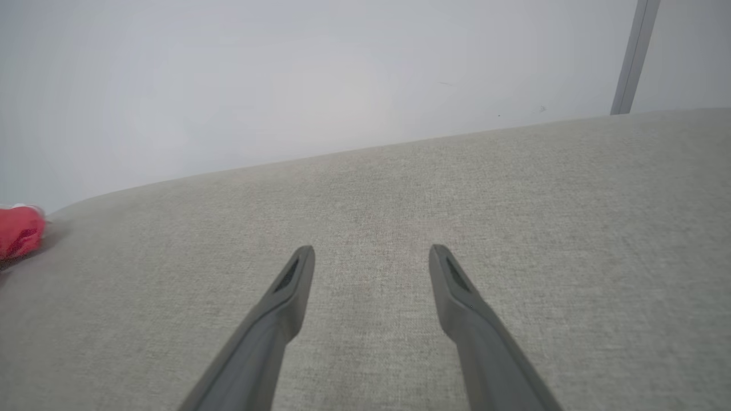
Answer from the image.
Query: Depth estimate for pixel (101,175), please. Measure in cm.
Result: The depth of pixel (101,175) is 61.0 cm.
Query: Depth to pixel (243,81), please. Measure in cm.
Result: Pixel (243,81) is at a depth of 45.8 cm.
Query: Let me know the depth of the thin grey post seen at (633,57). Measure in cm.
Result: The z-distance from the camera to the thin grey post seen at (633,57) is 41.0 cm.
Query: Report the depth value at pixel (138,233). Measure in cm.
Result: The estimated depth of pixel (138,233) from the camera is 28.9 cm.
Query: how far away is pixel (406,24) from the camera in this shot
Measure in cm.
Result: From the lens, pixel (406,24) is about 38.8 cm away.
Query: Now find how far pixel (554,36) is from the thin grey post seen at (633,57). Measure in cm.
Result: Going straight from the thin grey post seen at (633,57) to pixel (554,36) covers 15.7 cm.
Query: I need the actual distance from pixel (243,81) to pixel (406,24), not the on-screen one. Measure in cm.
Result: The distance separating pixel (243,81) and pixel (406,24) is roughly 27.2 cm.
